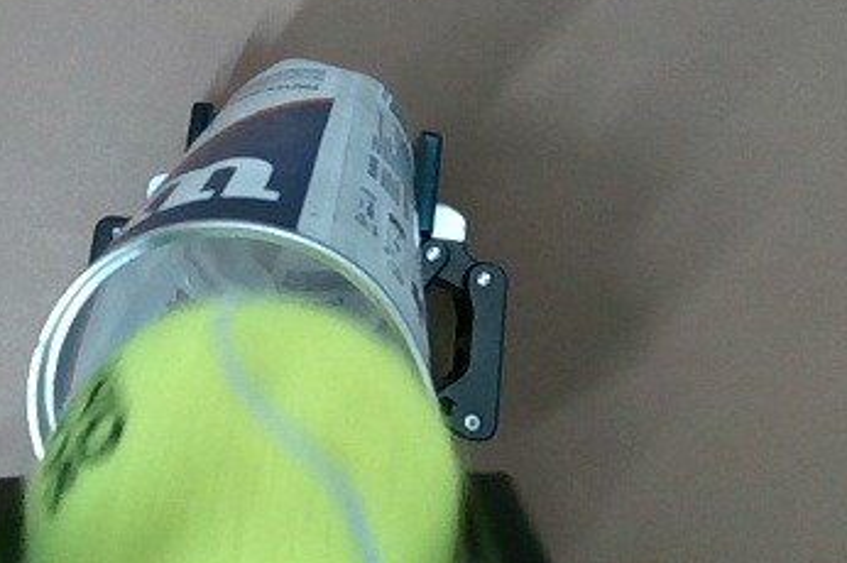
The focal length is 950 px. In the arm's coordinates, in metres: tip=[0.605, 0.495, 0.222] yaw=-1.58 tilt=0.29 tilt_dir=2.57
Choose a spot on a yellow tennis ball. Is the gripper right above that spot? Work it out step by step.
Yellow tennis ball: pixel (248, 512)
Where the gripper would land: (246, 507)
Gap right in the picture ≈ 0.007 m
Gap up in the picture ≈ 0.024 m
Picture right, in the arm's axes = (cos(yaw), sin(yaw)) = (cos(-1.58), sin(-1.58)) = (-0.009, -1.000)
Picture up, in the arm's axes = (-sin(yaw), cos(yaw)) = (1.000, -0.009)
Move = gap right × picture right + gap up × picture up = 0.007 × (-0.009, -1.000) + 0.024 × (1.000, -0.009) = (0.024, -0.007) m
Target = tip + move = (0.605, 0.495) + (0.024, -0.007) = (0.629, 0.488) m
Length of the move = √(0.024² + (-0.007)²) = 0.025 m
Lined up (within 0.02 m)? 0.025 ≥ 0.02, so no
